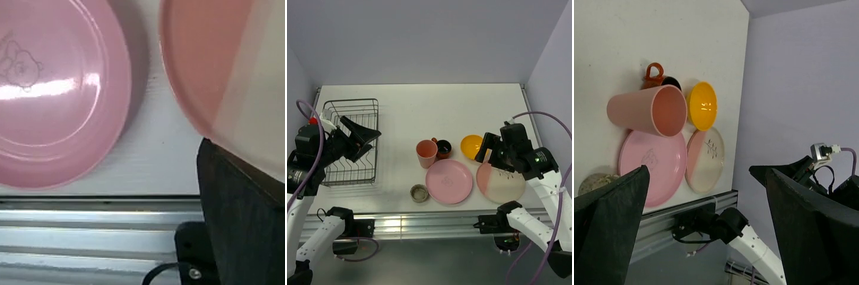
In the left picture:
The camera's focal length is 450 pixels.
Depth reading at the pink plate seen at x=16, y=60?
0.349 metres

Would the spot at x=123, y=274 be more than 0.52 metres from the camera in this shot? Yes or no?
No

Q: distance between the spot at x=69, y=192 and the pink plate seen at x=16, y=60?
0.125 metres

Give the depth of the spot at x=69, y=192 relative to the camera.
0.392 metres

Answer this for the image: the spot at x=234, y=223 closer to the camera than the spot at x=3, y=146? Yes or no?
Yes

farther from camera: the spot at x=10, y=174 or the spot at x=131, y=25?
The spot at x=10, y=174

Between the spot at x=131, y=25 and the spot at x=10, y=174, how far is it?
0.163 metres

